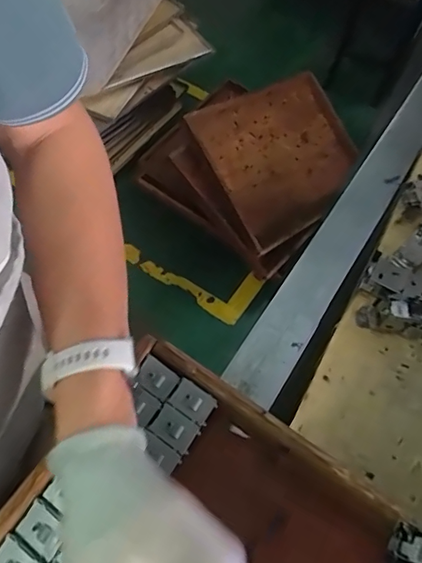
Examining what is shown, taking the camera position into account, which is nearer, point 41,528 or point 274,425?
point 41,528

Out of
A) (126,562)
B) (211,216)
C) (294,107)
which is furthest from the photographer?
(294,107)

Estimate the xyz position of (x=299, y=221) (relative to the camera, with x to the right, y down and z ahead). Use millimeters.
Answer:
(234, -162, 1246)

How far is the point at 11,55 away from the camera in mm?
249

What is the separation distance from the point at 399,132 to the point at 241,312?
704 millimetres

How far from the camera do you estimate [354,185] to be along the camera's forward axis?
55.0 centimetres

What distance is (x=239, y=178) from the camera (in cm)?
123.1

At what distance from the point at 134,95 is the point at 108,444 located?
1.124 metres

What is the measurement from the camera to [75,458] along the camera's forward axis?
24.3 cm

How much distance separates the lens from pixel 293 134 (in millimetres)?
1320

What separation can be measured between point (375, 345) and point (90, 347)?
0.287 m

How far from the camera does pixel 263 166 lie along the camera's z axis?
1.274m

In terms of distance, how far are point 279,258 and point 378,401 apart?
2.547 feet

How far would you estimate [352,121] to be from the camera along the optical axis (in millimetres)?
1514

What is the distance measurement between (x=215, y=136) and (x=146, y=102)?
0.399m

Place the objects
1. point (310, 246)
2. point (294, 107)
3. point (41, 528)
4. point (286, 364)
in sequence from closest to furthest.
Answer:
point (41, 528), point (286, 364), point (310, 246), point (294, 107)

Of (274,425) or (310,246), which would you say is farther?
(310,246)

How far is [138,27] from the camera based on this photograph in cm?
102.3

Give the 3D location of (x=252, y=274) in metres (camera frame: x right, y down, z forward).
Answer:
(0.103, -0.021, 1.176)

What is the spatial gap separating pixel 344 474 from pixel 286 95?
1.275 meters

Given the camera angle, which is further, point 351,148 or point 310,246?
point 351,148

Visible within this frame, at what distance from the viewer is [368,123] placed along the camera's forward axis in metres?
1.486

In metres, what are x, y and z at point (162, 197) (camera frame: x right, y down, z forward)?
(-0.133, -0.231, 1.262)
